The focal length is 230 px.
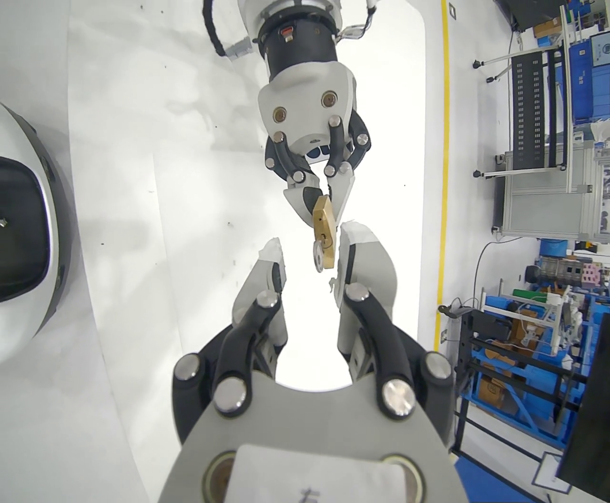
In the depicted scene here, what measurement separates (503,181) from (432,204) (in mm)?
1831

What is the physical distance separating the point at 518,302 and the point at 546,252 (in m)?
2.602

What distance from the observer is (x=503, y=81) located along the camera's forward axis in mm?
2796

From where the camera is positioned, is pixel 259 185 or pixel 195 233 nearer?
pixel 195 233

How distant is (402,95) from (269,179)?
356 millimetres

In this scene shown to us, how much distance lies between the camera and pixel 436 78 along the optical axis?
6.087 ft

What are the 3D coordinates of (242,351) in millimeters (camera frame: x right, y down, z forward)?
(-19, 32, 68)

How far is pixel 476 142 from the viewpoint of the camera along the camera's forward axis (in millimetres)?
2353

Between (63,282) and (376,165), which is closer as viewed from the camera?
(63,282)

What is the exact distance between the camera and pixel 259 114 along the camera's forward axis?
0.299m

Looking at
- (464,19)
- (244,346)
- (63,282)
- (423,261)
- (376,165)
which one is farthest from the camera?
(464,19)

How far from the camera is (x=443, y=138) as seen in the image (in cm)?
196.2

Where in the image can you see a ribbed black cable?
[208,23]

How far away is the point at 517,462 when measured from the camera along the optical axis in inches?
81.09

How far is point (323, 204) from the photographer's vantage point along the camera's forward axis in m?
0.153

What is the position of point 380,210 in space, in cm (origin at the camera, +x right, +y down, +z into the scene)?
(14.5, -6.8, 45.0)

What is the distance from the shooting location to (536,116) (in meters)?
1.913

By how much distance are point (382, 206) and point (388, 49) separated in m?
0.302
